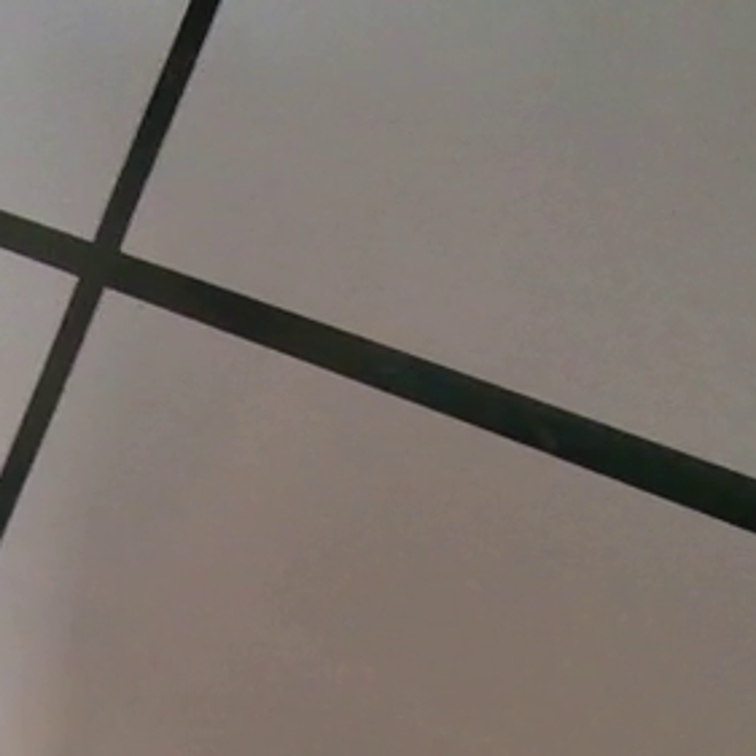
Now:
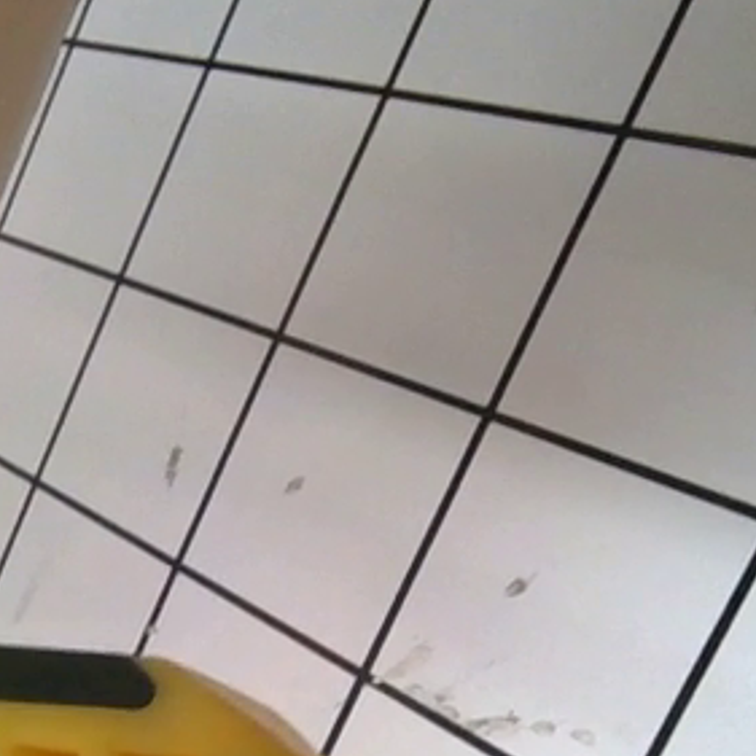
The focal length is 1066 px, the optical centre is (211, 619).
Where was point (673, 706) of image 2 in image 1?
out of view
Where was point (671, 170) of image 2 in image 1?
[219, 414]
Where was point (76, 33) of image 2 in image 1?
out of view
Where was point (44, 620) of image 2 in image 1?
out of view
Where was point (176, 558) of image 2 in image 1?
out of view
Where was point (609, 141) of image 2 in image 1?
[59, 290]
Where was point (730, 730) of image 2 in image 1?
out of view
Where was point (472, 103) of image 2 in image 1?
out of view
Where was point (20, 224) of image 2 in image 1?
out of view
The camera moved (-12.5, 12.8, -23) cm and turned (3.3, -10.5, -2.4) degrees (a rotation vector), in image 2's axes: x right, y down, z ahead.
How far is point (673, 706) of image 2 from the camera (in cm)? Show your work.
Match in image 1: out of view, so can't triangulate
Estimated depth ≈ 31.5 cm
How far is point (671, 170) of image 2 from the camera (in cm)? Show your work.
Match in image 1: (219, 414)
Lens distortion: small
With the camera's turn undone = (219, 414) rotated by (-3.3, 10.5, 2.4) degrees = (423, 479)
Disparity in y = 479 − 170 = 309 px
Pixels from centre = 479 − 619 = -140 px
Depth = (focal length × move down − pixels from centre × move ahead) / disparity = (1066 × 12.8 − (-140) × (-23)) / 309 = (13644.8 − 3220) / 309 = 10424.8 / 309 = 33.7 cm
